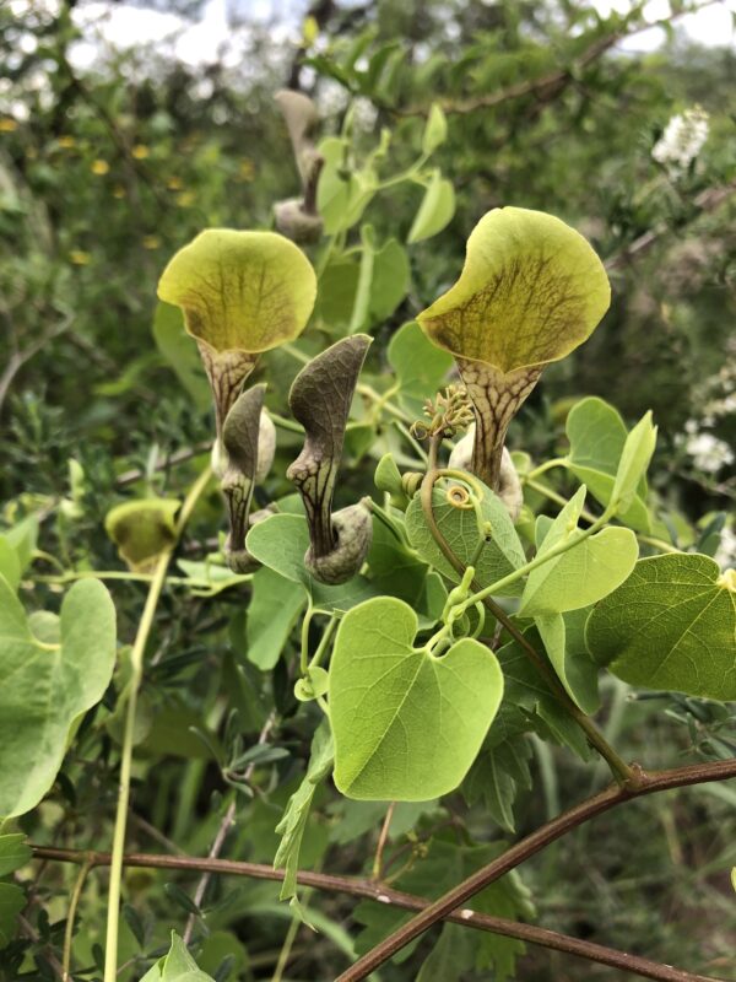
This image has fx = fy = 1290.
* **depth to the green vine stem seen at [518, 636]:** 241 mm.
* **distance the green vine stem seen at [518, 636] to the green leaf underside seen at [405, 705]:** 28 mm.
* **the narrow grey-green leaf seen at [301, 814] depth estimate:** 233 mm.
